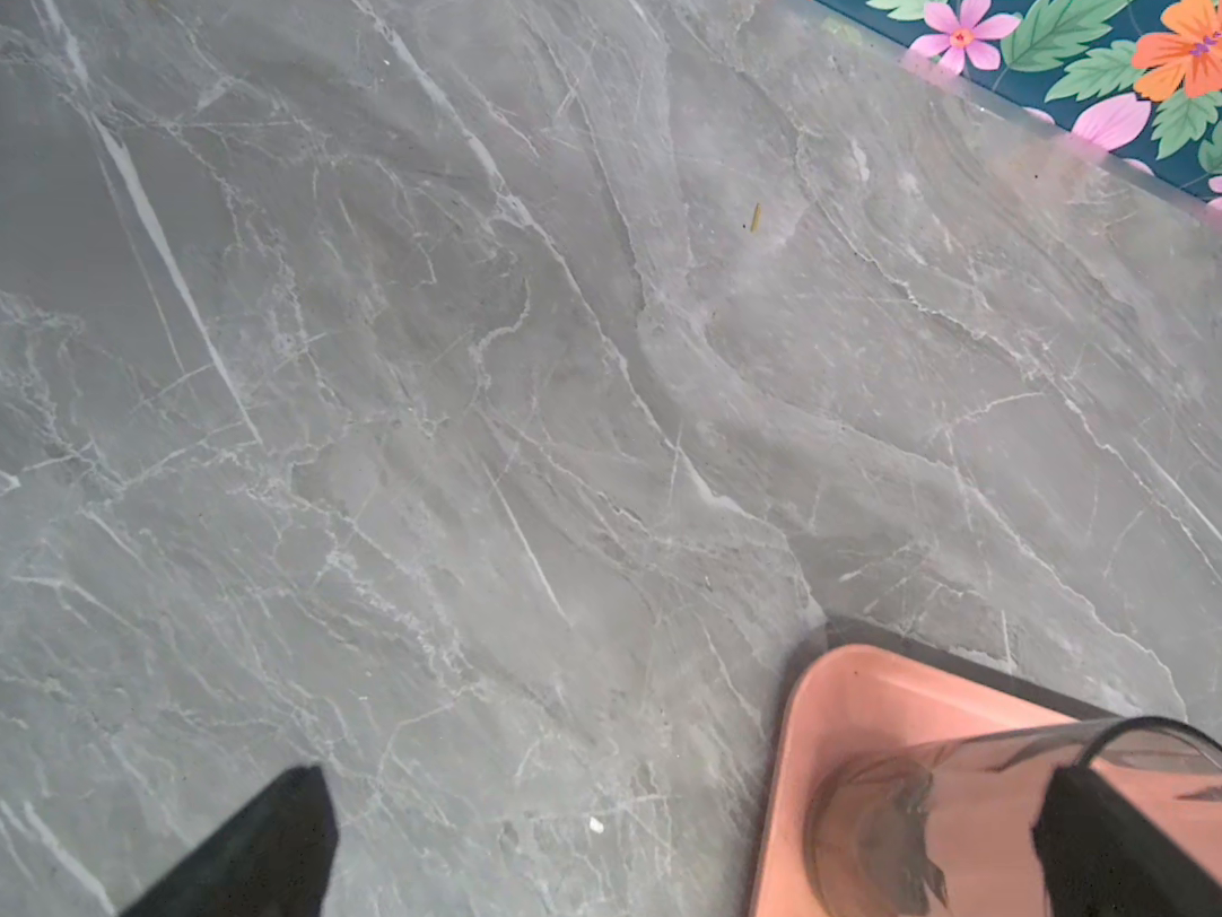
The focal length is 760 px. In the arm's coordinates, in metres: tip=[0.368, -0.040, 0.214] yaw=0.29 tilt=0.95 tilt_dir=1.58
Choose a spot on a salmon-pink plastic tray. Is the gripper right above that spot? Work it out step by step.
Salmon-pink plastic tray: at (870, 702)
Where the gripper would land: (504, 767)
Gap right in the picture: about 0.145 m
Gap up in the picture: about 0.020 m
Picture right, in the arm's axes = (cos(yaw), sin(yaw)) = (cos(0.29), sin(0.29)) = (0.958, 0.286)
Picture up, in the arm's axes = (-sin(yaw), cos(yaw)) = (-0.286, 0.958)
Move = gap right * picture right + gap up * picture up = 0.145 * (0.958, 0.286) + 0.020 * (-0.286, 0.958) = (0.133, 0.061) m
Target = tip + move = (0.368, -0.040) + (0.133, 0.061) = (0.501, 0.021) m
Distance to move = sqrt(0.133^2 + 0.061^2) = 0.146 m
Lined up (within 0.02 m)? 0.146 >= 0.02, so no
